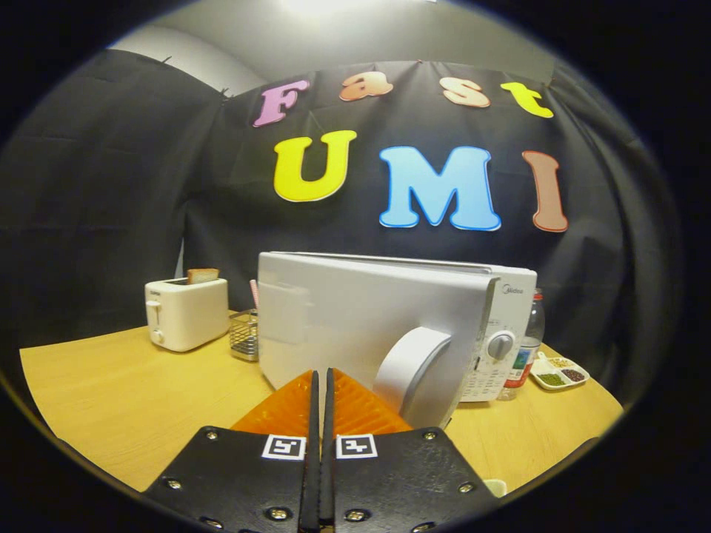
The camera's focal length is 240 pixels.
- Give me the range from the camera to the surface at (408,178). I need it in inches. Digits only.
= 25.1
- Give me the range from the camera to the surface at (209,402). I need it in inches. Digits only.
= 10.1
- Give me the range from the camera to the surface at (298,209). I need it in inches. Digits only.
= 28.9
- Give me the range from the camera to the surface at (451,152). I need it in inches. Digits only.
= 23.8
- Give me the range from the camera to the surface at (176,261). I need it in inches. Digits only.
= 32.2
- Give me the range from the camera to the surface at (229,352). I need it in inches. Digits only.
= 17.6
